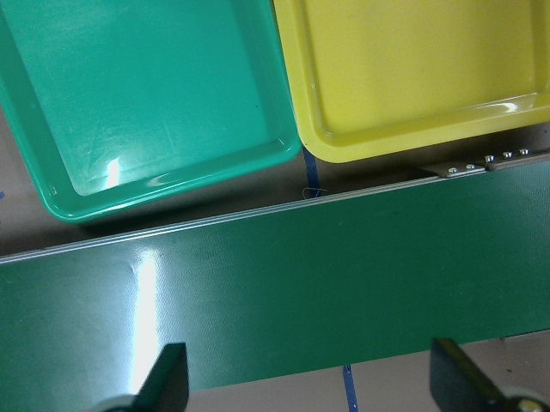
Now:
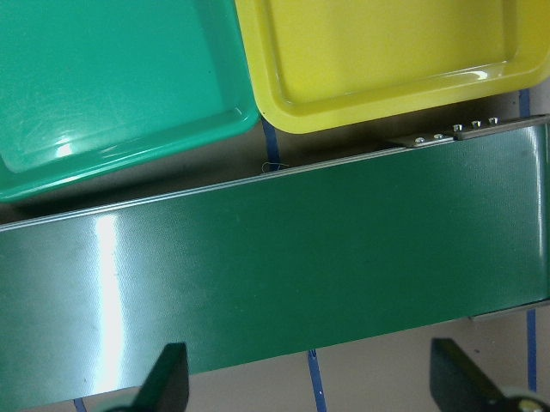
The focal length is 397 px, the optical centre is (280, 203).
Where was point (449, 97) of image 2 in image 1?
[481, 128]
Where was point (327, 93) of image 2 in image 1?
[364, 125]
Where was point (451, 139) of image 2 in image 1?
[483, 170]
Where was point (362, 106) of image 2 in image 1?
[397, 137]
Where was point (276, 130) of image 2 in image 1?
[316, 160]
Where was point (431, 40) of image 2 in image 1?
[464, 75]
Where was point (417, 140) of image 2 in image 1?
[450, 170]
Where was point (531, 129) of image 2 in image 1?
out of view
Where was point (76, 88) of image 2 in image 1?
[138, 122]
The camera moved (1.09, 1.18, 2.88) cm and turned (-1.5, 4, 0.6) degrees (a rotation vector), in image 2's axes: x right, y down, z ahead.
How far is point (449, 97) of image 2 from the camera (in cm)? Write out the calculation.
In image 1: (481, 128)
Lens distortion: small
Without the rotation = (481, 128) rotated by (1.5, -4, -0.6) degrees = (447, 118)
Parallax in y = 118 - 97 = 21 px
Pixels from centre = 118 - 203 = -85 px
Depth = (focal length * move down - pixels from centre * move ahead) / parallax = (397 * 1.18 - (-85) * 2.88) / 21 = (468.46 - (-244.8)) / 21 = 713.26 / 21 = 34.0 cm
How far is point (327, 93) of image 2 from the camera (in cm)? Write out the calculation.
In image 1: (364, 125)
Lens distortion: small
Without the rotation = (364, 125) rotated by (1.5, -4, -0.6) degrees = (335, 114)
Parallax in y = 114 - 93 = 21 px
Pixels from centre = 114 - 203 = -89 px
Depth = (focal length * move down - pixels from centre * move ahead) / parallax = (397 * 1.18 - (-89) * 2.88) / 21 = (468.46 - (-256.32)) / 21 = 724.78 / 21 = 34.5 cm
